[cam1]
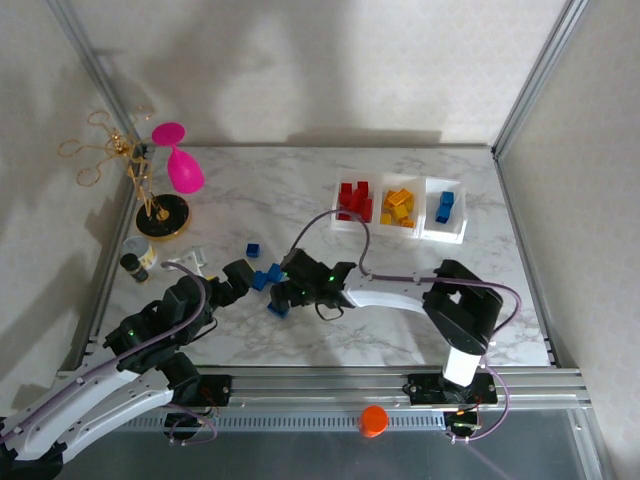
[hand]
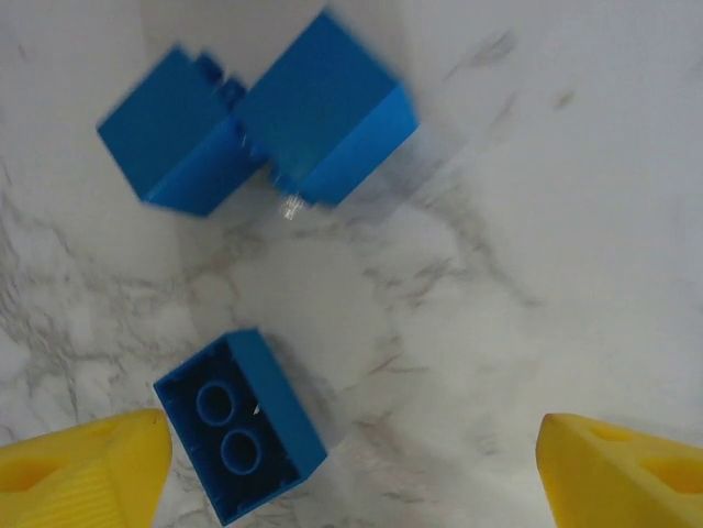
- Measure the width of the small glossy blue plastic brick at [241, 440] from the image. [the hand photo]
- Approx. 3.6 cm.
